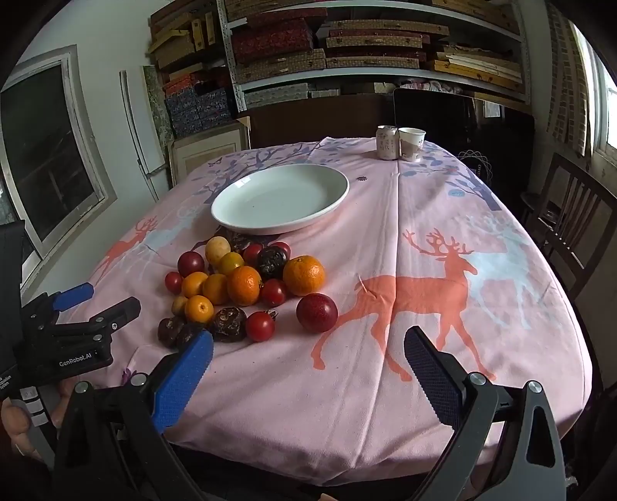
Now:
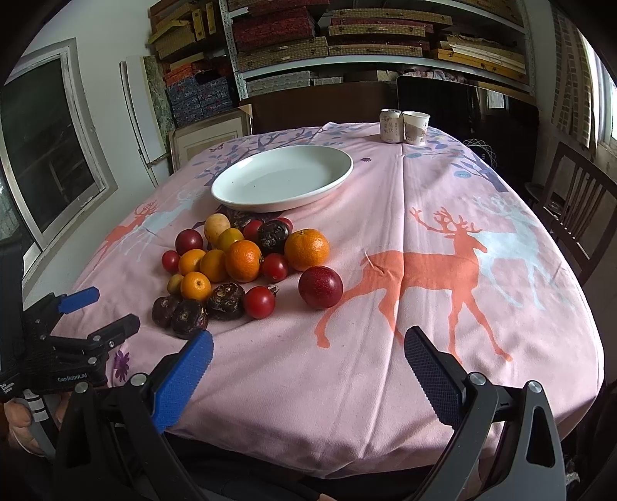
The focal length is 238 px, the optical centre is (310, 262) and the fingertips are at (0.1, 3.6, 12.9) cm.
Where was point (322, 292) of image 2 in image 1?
[318, 317]
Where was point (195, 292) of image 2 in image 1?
[199, 315]
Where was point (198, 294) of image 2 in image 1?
[202, 317]
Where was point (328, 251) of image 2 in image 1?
[324, 277]
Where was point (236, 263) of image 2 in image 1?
[237, 288]
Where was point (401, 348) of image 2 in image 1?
[390, 370]
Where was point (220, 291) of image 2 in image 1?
[223, 315]
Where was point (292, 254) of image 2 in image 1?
[290, 280]
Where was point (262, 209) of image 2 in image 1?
[260, 232]
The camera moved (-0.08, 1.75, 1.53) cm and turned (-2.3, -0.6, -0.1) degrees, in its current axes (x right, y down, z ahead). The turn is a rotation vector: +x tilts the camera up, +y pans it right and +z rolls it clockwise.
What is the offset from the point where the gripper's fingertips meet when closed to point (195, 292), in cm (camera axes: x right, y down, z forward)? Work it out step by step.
In image 1: (199, 315)
Lens distortion: too large to triangulate
Depth ≈ 22.4 cm
Right of the camera ≈ -11.9 cm
Down from the camera ≈ 3.1 cm
Offset = (right, down, depth) - fingertips = (-11.9, 3.1, 22.4) - (0.1, 3.6, 12.9) = (-12.0, -0.5, 9.5) cm
Between the fingers? no
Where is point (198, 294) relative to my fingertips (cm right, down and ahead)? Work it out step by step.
In image 1: (202, 317)
Lens distortion: too large to triangulate
Depth ≈ 22.5 cm
Right of the camera ≈ -11.5 cm
Down from the camera ≈ 3.2 cm
Offset = (right, down, depth) - fingertips = (-11.5, 3.2, 22.5) - (0.1, 3.6, 12.9) = (-11.6, -0.4, 9.6) cm
Between the fingers? no
